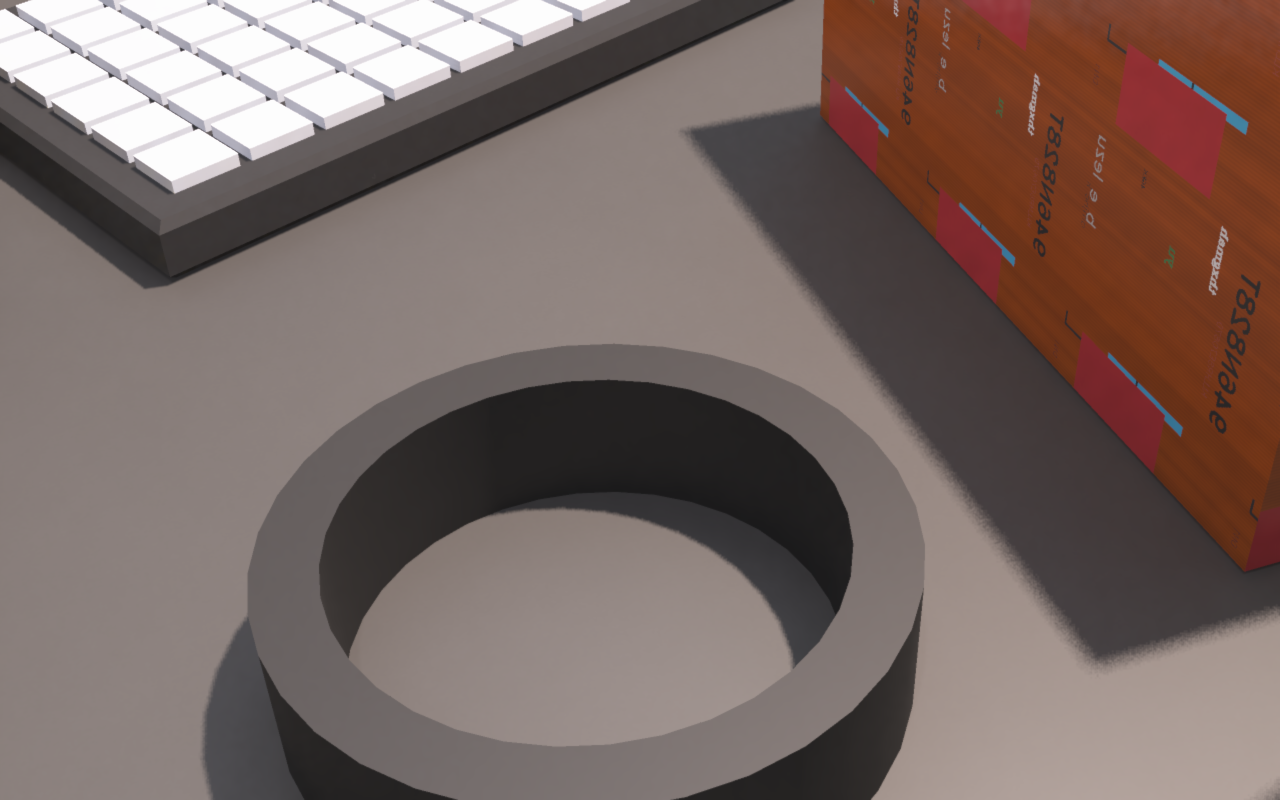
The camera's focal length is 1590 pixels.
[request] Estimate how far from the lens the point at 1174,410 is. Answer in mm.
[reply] roughly 258 mm
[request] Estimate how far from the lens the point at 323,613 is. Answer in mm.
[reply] roughly 217 mm
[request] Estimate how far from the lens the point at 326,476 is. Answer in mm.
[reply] roughly 241 mm
